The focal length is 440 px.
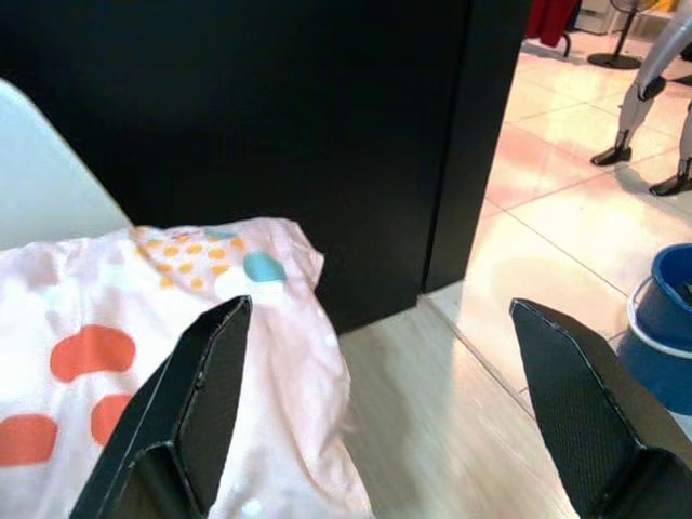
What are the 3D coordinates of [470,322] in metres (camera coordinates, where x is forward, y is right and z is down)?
(1.272, 0.357, 0.199)

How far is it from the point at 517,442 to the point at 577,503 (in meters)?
1.023

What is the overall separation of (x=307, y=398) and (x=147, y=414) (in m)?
0.363

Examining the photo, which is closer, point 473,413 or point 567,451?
point 567,451

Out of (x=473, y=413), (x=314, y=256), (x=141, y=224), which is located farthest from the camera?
(x=473, y=413)

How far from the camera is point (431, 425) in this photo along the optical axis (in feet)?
3.295

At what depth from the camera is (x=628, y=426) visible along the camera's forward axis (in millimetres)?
69

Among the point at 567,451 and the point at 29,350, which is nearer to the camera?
the point at 567,451

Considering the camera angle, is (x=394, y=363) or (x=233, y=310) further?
(x=394, y=363)

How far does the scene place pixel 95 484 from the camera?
0.203 ft

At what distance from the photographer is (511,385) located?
43.41 inches

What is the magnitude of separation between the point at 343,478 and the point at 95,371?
237 millimetres

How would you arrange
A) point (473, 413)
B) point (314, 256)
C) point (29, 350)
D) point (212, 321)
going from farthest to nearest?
point (473, 413), point (314, 256), point (29, 350), point (212, 321)

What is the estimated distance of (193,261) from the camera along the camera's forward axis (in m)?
0.465

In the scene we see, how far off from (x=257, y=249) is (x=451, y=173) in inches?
25.76

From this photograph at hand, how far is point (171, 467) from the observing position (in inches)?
2.69

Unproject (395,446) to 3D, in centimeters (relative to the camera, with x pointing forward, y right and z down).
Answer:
(96.2, 10.5, 42.1)

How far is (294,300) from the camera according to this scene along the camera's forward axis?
0.468 metres

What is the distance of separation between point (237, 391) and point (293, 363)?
33.7 centimetres

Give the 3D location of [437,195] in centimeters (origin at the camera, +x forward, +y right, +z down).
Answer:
(104.9, 21.5, -14.0)

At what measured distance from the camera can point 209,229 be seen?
20.19 inches

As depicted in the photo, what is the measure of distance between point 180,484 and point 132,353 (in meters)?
0.356

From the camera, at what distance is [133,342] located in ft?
1.283
